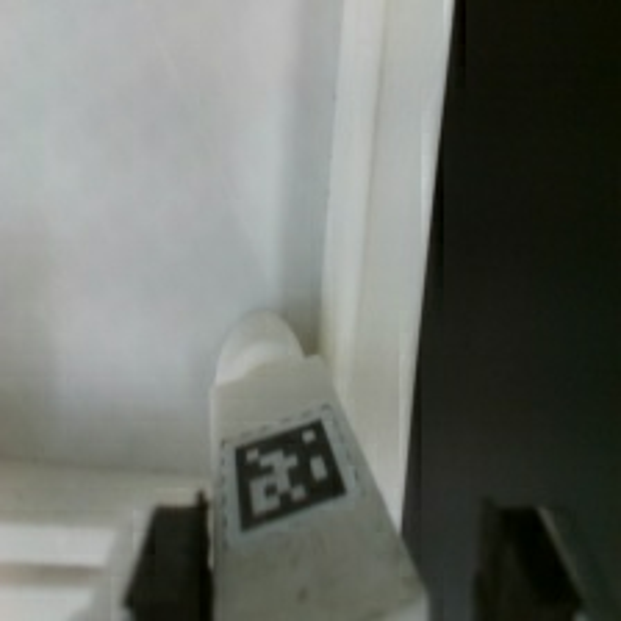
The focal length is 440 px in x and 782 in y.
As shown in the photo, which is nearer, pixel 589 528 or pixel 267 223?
pixel 267 223

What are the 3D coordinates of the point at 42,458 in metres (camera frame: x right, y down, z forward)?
(-0.092, 0.029, 0.148)

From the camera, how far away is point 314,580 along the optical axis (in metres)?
0.074

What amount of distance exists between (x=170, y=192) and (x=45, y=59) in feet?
0.140

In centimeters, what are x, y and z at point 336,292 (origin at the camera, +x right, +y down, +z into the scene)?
(0.7, -0.2, 13.9)

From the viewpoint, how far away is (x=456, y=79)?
0.530 ft

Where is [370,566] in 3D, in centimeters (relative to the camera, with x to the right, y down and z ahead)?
(0.9, 2.5, 7.5)

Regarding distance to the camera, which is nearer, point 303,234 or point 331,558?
point 331,558

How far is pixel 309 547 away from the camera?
0.079m

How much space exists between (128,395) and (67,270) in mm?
30

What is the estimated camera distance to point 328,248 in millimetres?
154

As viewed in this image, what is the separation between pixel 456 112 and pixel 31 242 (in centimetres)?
14.8

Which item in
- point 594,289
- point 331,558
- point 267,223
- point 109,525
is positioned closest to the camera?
point 331,558

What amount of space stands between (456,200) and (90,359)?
0.443 ft

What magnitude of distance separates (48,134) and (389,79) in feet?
0.351

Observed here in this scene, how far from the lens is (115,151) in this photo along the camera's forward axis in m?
0.143

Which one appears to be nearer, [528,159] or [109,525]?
[109,525]

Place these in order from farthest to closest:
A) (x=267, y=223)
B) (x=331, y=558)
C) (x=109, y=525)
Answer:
1. (x=267, y=223)
2. (x=109, y=525)
3. (x=331, y=558)

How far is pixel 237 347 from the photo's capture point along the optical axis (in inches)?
5.41

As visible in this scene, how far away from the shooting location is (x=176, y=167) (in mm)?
147

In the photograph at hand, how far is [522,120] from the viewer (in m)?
0.169

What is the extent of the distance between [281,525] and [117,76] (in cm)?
10.4

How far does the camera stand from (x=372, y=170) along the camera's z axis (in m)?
0.132
